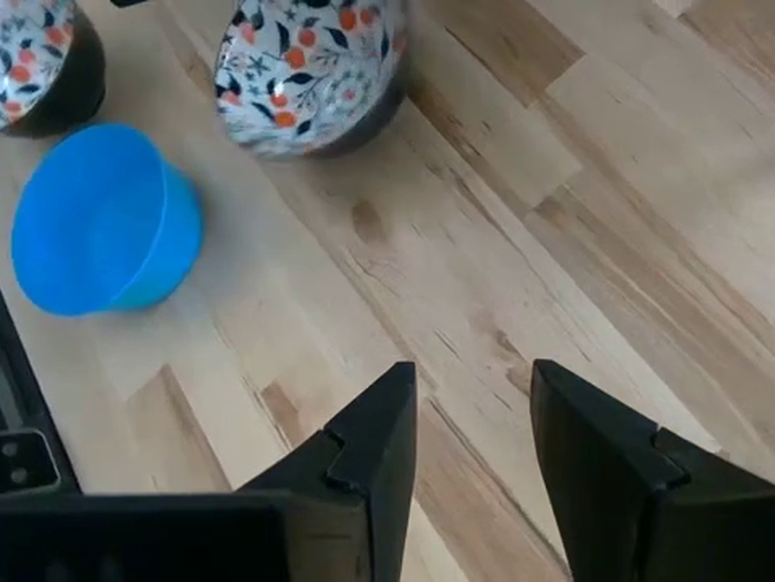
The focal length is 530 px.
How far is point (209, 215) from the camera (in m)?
0.347
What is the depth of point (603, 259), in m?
0.265
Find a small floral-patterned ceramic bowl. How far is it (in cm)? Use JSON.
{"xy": [23, 70], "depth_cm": 39.8}
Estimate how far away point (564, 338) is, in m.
0.264
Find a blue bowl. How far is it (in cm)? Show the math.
Location: (105, 235)
Endpoints: (15, 220), (201, 220)
Span in the image = 201 - 15 = 186 px
Physical span ≈ 12.1 cm
Depth = focal length · physical span / span in the image = 530 · 12.1 / 186 = 34.5 cm
